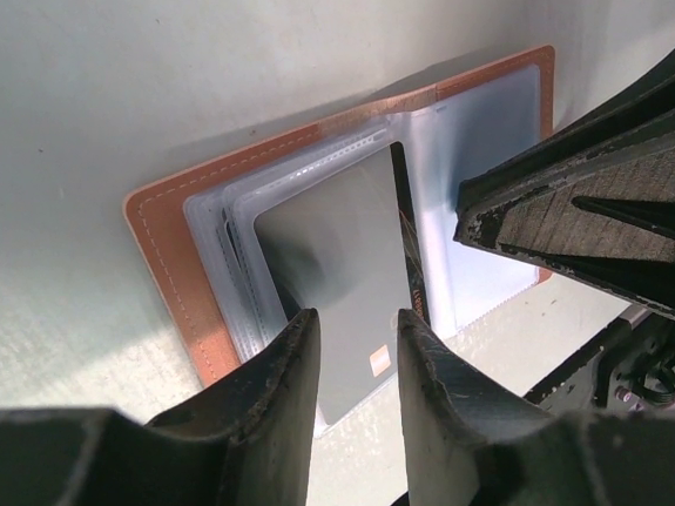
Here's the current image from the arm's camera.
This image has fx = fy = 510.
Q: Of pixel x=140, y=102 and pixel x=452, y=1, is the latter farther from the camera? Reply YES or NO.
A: YES
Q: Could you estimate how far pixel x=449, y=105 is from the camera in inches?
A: Looking through the camera, pixel x=449, y=105 is about 7 inches away.
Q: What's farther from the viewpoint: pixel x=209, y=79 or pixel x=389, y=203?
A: Comparing how far pixel x=209, y=79 and pixel x=389, y=203 are from the camera, the farther is pixel x=389, y=203.
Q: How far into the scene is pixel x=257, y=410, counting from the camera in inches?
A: In camera coordinates, pixel x=257, y=410 has a depth of 3 inches.
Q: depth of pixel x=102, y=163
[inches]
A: The distance from the camera to pixel x=102, y=163 is 5 inches.
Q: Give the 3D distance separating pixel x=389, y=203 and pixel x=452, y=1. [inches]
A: The real-world distance between pixel x=389, y=203 and pixel x=452, y=1 is approximately 3 inches.
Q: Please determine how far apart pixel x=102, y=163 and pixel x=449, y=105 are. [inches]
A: distance from pixel x=102, y=163 to pixel x=449, y=105 is roughly 4 inches
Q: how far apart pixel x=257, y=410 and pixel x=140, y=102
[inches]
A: A straight line from pixel x=257, y=410 to pixel x=140, y=102 would be 3 inches long.
